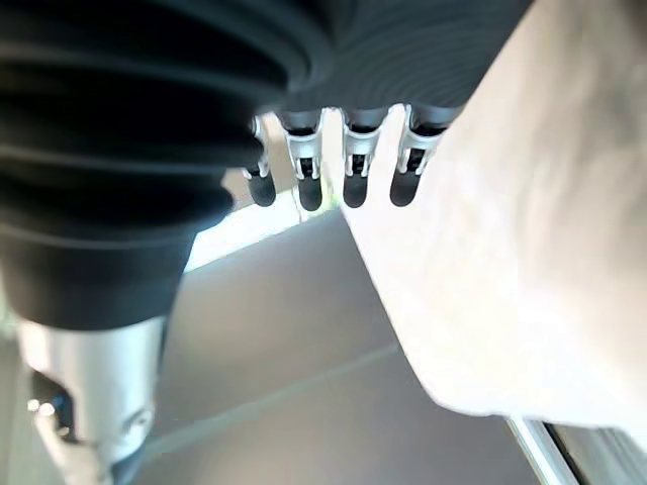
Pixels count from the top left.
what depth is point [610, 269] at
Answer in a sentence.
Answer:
Measured from the camera, point [610, 269] is 0.197 m away.
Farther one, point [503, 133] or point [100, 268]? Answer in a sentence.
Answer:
Of point [503, 133] and point [100, 268], the more distant from the viewpoint is point [503, 133].
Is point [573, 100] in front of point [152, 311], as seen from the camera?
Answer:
Nope.
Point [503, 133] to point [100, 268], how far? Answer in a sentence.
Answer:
Going straight from point [503, 133] to point [100, 268] covers 0.280 m.
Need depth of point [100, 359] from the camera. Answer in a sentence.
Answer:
The scene depth at point [100, 359] is 0.072 m.
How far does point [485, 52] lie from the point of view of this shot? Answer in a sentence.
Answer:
The distance from the camera to point [485, 52] is 0.069 m.
